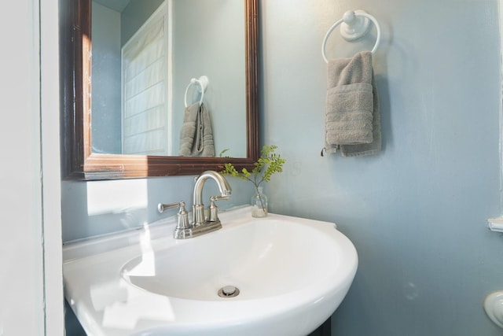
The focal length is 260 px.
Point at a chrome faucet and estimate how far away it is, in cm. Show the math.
Position in the image: (199, 208)
Edge pixels: (178, 238), (222, 176)
Apparent size = √((222 - 178)² + (238 - 176)²) = 76 px
Physical size ≈ 18.2 cm
Distance from the camera = focal length × physical size / apparent size = 260 × 18.2 / 76 = 62.3 cm
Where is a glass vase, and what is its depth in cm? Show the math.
Position in the image: (258, 204)
Edge pixels: (258, 217), (259, 186)
Apparent size = √((259 - 258)² + (217 - 186)²) = 31 px
Physical size ≈ 9.1 cm
Distance from the camera = focal length × physical size / apparent size = 260 × 9.1 / 31 = 76.3 cm
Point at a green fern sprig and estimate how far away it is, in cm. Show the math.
Position in the image: (259, 167)
Edge pixels: (223, 174), (284, 159)
Apparent size = √((284 - 223)² + (174 - 159)²) = 63 px
Physical size ≈ 20.3 cm
Distance from the camera = focal length × physical size / apparent size = 260 × 20.3 / 63 = 83.8 cm
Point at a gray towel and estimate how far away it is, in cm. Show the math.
Position in the image: (352, 107)
Edge pixels: (351, 57), (354, 156)
Apparent size = √((354 - 351)² + (156 - 57)²) = 99 px
Physical size ≈ 24.5 cm
Distance from the camera = focal length × physical size / apparent size = 260 × 24.5 / 99 = 64.3 cm
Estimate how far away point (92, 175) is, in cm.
53.1
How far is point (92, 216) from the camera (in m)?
0.54
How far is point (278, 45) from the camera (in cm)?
87.5
